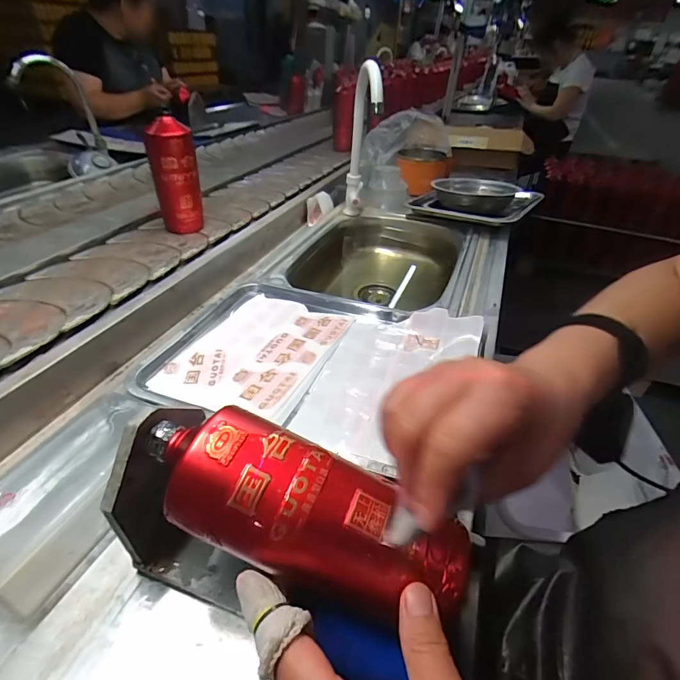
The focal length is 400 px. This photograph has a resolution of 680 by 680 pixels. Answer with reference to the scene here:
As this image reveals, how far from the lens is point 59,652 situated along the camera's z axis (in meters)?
0.27

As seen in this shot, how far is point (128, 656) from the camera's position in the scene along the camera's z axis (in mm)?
273

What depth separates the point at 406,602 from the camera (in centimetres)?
20.8

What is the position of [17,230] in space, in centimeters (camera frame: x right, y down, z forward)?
(-60.4, -20.5, 75.2)

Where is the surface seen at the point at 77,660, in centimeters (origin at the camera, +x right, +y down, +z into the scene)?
(-17.7, 21.7, 27.1)

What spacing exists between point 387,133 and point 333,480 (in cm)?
111.6

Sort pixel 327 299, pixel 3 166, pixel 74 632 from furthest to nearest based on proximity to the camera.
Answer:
pixel 3 166
pixel 327 299
pixel 74 632

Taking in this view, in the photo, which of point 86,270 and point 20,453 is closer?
point 20,453

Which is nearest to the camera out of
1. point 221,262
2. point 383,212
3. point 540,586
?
point 540,586

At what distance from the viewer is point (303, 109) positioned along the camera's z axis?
2028 millimetres

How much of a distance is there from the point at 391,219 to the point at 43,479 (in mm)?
852

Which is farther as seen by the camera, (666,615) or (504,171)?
(504,171)

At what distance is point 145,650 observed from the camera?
27.6cm

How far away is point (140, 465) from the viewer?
0.28 meters

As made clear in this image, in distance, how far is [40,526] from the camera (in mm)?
304

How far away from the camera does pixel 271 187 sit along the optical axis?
1.02 m

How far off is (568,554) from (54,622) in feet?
1.28

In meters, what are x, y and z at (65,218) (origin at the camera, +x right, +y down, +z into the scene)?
(-0.557, -0.248, 0.814)

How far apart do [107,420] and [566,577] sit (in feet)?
1.36

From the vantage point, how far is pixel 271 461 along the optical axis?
0.793ft

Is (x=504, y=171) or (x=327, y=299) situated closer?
(x=327, y=299)

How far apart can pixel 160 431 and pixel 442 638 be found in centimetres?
21.1

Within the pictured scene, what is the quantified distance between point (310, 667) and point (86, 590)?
0.22 meters
